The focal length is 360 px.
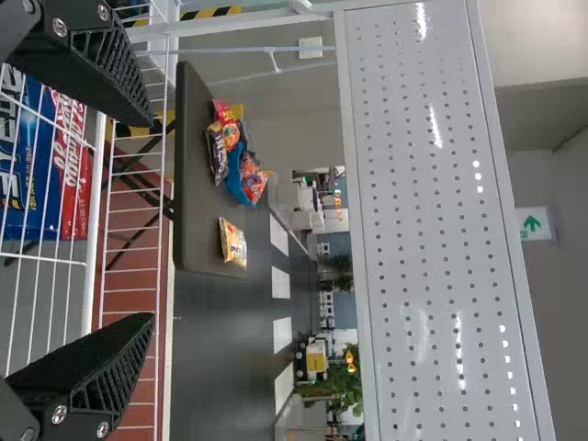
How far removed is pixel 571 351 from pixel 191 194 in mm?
2304

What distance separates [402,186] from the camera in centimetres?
43.4

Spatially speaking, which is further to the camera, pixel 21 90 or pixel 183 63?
pixel 183 63

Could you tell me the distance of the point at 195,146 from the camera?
52.54 inches

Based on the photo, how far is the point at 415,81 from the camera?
0.459 metres

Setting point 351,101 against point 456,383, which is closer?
point 456,383

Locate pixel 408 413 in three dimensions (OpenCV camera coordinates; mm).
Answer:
(117, 207, 380)

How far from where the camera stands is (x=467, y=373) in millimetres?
376

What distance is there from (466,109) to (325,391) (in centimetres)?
713.7

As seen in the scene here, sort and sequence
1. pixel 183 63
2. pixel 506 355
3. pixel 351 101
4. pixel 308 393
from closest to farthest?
pixel 506 355
pixel 351 101
pixel 183 63
pixel 308 393

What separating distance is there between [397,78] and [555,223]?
238.8 cm

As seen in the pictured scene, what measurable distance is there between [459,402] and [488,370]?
4.5 cm

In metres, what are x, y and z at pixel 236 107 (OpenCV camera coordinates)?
(-0.311, -0.565, 1.830)

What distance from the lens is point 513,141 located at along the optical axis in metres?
2.252

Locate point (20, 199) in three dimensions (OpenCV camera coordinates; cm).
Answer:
(-33.0, -2.2, 42.6)

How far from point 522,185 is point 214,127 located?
206.1 cm

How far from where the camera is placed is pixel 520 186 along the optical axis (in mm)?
2390

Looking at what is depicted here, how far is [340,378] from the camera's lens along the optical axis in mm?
6946

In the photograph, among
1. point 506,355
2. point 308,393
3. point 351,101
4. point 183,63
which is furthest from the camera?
point 308,393

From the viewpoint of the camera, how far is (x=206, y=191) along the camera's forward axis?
1.395 m

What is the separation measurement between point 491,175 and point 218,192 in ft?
4.066

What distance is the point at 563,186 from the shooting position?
2240 millimetres
